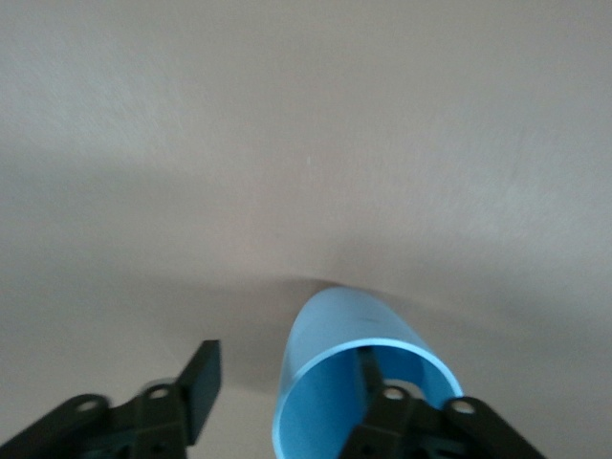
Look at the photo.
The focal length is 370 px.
<question>distance from camera to the spot at pixel (454, 295)?</question>
<answer>It's roughly 23.4 centimetres from the lens.</answer>
<question>please estimate depth for the spot at pixel (348, 32)</question>
<answer>Roughly 21.2 centimetres from the viewpoint.</answer>
<question>I'd like to know the distance between the spot at pixel (18, 22) and the spot at pixel (454, 295).</question>
<answer>Roughly 29.9 centimetres in a straight line.</answer>
